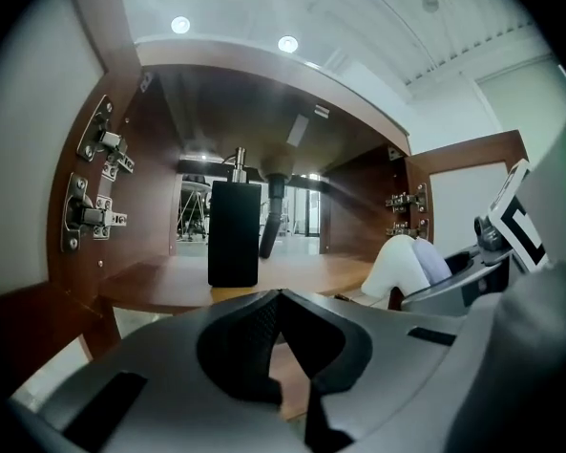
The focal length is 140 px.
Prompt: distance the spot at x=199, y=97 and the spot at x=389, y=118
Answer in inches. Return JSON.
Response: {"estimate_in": 16.3}

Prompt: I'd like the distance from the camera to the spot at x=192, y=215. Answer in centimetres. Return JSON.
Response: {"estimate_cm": 177.8}

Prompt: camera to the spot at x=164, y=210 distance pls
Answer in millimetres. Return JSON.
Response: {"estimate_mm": 310}

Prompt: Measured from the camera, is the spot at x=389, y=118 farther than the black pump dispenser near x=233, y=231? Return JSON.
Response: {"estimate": true}

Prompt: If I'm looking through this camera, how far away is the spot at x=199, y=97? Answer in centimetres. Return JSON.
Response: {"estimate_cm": 19.9}

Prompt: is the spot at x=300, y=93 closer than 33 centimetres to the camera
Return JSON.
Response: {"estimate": true}

